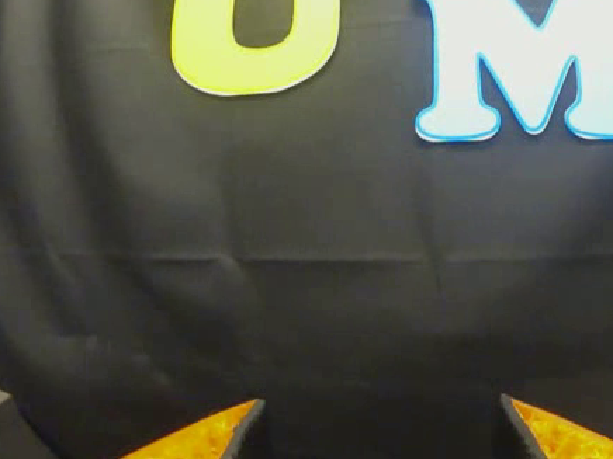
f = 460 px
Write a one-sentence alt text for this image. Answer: A yellow letter and a white letter with a blue outline are partly visible against a creased dark cloth, with orange-tipped gripper fingers at the bottom edge.
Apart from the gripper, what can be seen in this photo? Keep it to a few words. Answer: Two cut-out letters, dark cloth
depth of point [421, 70] Answer: 23.5 in
How far from the black cloth wall at [378, 265] is point [421, 70]? Answer: 12.8 in
Estimate the camera's range to the black cloth wall at [378, 265]. Answer: 25.5 in
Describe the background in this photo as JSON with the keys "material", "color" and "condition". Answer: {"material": "cloth-like sheet", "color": "black", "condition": "creased"}
